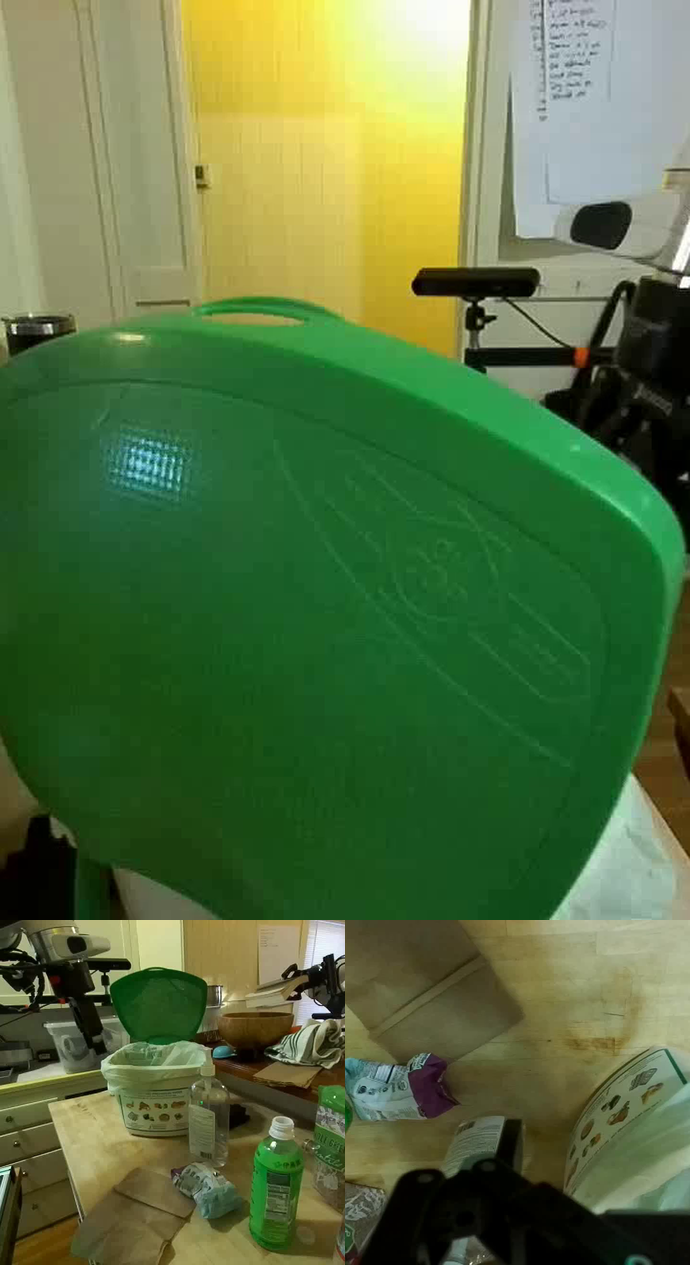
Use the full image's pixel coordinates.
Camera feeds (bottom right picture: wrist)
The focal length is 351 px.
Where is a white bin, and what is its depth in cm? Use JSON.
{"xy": [612, 1116], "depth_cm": 36.3}
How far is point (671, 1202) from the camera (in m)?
0.41
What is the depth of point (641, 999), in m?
0.39
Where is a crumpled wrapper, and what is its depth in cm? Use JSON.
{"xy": [388, 1089], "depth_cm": 39.5}
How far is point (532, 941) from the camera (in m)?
0.36
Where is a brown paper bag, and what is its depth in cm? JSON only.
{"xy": [402, 983], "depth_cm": 38.3}
